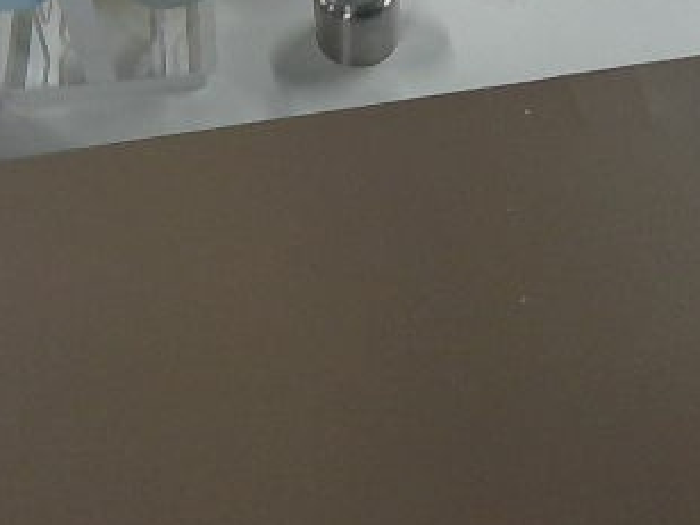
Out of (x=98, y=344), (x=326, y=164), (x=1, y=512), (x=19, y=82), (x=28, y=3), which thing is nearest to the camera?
(x=1, y=512)

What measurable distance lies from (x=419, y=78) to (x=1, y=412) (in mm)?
316

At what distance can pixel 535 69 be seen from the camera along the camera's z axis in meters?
0.642

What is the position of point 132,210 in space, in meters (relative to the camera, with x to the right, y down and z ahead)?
(-0.103, -0.025, 0.502)

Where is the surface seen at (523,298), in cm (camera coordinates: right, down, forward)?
(7.8, 1.6, 47.7)

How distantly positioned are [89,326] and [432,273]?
156 mm

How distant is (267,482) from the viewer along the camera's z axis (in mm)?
445

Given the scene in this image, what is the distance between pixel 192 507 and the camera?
0.441 meters

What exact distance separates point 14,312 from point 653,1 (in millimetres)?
435

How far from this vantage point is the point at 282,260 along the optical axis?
1.600 feet

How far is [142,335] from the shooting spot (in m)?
0.474

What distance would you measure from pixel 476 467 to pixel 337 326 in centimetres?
8.5

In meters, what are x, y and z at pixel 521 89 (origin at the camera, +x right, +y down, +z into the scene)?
(0.087, -0.087, 0.528)

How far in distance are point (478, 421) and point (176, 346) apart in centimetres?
13.5

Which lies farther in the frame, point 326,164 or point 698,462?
point 326,164

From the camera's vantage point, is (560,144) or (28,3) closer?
(560,144)

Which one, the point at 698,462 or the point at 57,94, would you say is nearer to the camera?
the point at 698,462

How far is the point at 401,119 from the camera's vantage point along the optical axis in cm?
52.0

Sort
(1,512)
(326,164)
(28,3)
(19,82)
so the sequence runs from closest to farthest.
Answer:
(1,512)
(326,164)
(28,3)
(19,82)

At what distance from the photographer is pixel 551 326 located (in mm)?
471

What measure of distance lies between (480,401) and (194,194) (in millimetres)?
166

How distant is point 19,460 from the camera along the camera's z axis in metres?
0.451

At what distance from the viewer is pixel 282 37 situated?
66.4 centimetres
